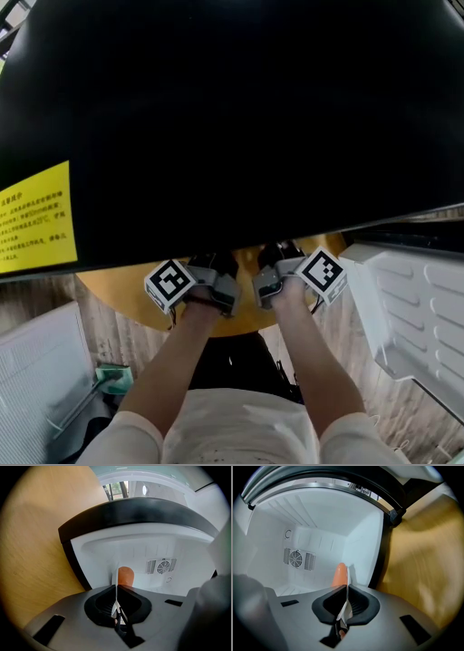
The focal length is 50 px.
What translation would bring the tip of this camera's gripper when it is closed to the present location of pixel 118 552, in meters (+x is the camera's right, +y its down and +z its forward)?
(0.005, -0.081, 0.144)

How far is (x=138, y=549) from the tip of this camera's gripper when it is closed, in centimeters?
19.1

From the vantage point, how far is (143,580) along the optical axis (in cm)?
31.6

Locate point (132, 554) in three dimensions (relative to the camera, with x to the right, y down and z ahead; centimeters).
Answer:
(8.0, -2.0, 25.7)

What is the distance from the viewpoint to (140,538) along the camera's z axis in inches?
8.63

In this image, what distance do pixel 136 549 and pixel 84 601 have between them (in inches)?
9.97

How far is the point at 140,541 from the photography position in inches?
8.91

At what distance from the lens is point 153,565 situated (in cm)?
26.6

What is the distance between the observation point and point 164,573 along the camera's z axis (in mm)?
272

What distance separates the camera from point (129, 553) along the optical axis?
25.6cm

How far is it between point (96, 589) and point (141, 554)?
0.242 metres

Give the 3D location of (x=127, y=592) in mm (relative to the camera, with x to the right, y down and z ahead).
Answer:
(19, 54, 76)

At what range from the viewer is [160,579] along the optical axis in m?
0.293

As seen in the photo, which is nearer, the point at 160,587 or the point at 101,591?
the point at 101,591

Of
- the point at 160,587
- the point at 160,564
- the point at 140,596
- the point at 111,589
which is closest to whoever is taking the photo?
the point at 140,596

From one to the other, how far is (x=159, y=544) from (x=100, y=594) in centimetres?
29.7

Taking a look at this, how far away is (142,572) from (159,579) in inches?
5.70

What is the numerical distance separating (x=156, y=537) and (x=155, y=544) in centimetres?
2.9

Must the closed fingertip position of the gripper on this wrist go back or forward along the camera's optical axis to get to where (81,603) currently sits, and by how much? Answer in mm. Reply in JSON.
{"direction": "back", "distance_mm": 64}

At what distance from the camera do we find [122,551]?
0.252m

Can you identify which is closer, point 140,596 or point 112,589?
point 140,596

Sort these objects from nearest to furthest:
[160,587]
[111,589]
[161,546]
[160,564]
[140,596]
[140,596]
[111,589]
[161,546]
[160,564]
[160,587]

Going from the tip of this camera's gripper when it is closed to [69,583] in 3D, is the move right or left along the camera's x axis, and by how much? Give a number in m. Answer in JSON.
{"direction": "left", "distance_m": 0.088}

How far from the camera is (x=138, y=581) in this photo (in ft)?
1.067

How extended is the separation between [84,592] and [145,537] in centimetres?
27.1

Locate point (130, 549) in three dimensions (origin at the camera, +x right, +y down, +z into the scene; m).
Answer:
(0.071, -0.038, 0.249)
